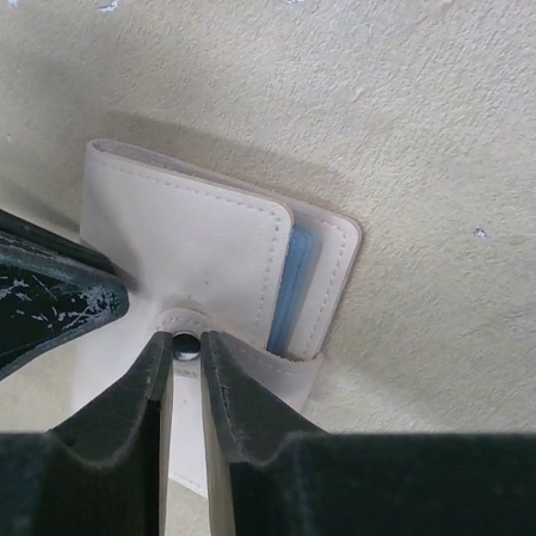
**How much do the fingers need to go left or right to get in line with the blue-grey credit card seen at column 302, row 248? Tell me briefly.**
Should be 0.032 m right.

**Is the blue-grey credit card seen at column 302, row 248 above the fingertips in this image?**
Yes.

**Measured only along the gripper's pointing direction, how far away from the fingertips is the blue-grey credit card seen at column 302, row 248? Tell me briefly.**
About 0.014 m along the axis.

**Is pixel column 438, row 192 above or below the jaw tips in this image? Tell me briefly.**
In the image, pixel column 438, row 192 is above the jaw tips.

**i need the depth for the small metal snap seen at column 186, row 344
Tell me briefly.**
Its depth is about 0.151 m.

